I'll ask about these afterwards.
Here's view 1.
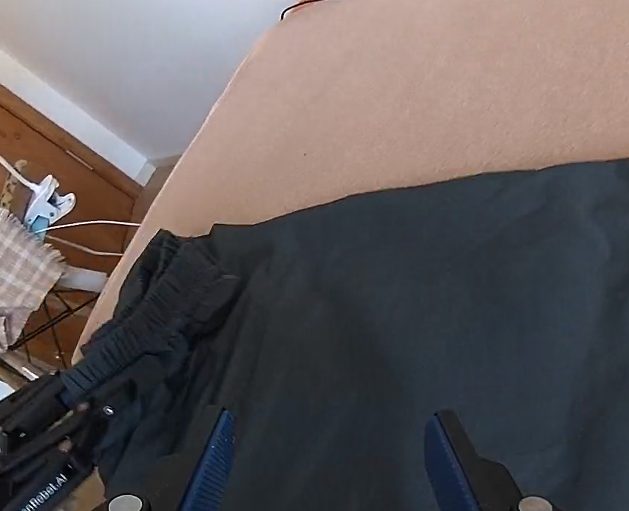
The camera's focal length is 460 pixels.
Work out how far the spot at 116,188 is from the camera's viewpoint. Approximately 1.593 m.
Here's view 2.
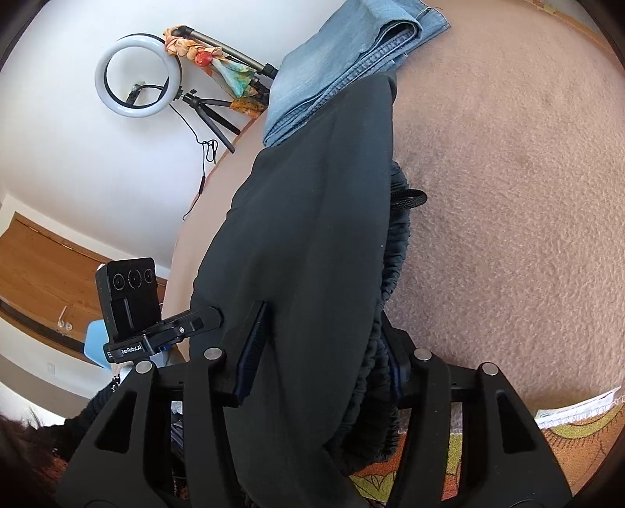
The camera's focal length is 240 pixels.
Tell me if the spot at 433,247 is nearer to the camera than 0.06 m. No.
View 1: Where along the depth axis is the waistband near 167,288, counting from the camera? Approximately 0.240 m.
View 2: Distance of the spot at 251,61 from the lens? Approximately 0.389 m.
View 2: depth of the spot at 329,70 Approximately 0.217 m.
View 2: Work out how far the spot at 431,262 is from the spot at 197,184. Approximately 0.938 m.
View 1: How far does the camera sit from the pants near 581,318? Approximately 0.136 m.
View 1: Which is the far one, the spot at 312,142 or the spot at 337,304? The spot at 312,142.
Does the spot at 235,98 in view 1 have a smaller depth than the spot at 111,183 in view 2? Yes.
